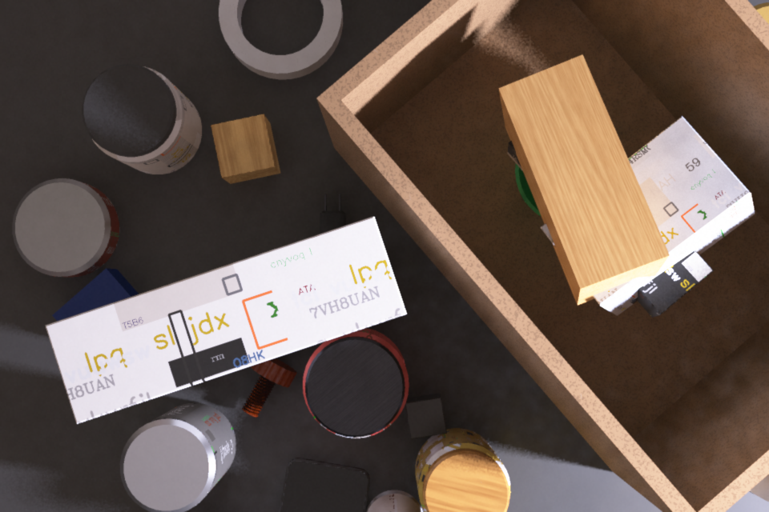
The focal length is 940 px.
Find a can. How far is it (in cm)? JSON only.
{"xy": [178, 458], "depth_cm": 72.1}
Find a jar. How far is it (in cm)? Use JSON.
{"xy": [460, 474], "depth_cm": 72.4}
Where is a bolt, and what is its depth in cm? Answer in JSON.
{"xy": [267, 383], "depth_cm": 80.9}
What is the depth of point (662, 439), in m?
0.773
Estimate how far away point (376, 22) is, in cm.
84.4
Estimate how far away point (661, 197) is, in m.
0.667
